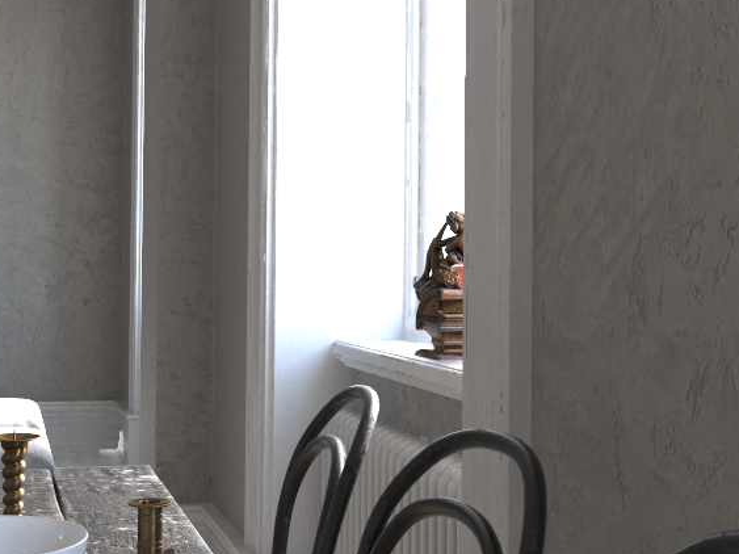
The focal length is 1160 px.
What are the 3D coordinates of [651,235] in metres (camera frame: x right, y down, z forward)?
(0.32, -0.05, 1.34)

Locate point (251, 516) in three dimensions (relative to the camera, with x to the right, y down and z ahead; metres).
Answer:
(-0.33, 0.67, 3.25)

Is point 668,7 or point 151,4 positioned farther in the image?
point 151,4

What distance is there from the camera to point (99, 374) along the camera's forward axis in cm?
685

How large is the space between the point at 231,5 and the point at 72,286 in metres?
3.44

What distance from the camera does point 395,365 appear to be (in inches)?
105

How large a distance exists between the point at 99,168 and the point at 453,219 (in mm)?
4640

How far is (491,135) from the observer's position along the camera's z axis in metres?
1.70

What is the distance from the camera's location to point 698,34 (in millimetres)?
1255

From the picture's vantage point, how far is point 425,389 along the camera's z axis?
258 cm

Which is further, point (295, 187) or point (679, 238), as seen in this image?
point (295, 187)

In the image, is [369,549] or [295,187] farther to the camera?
[295,187]

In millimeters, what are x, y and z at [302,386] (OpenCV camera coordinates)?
(-182, 296, 3143)

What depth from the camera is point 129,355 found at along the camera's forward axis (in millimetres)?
6239

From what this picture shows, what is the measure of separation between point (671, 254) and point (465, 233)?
1.75 ft

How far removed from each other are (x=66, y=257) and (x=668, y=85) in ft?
19.2

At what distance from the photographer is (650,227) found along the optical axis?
1.35 m

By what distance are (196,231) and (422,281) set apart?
4.85ft

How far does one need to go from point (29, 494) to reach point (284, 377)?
1275 millimetres

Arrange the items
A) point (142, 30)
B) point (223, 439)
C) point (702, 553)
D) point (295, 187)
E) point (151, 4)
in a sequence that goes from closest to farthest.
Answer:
point (702, 553)
point (295, 187)
point (223, 439)
point (151, 4)
point (142, 30)

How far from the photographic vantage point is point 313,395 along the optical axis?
3.15m

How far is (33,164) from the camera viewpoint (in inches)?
264

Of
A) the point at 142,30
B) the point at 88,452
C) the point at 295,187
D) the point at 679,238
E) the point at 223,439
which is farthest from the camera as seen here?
the point at 88,452
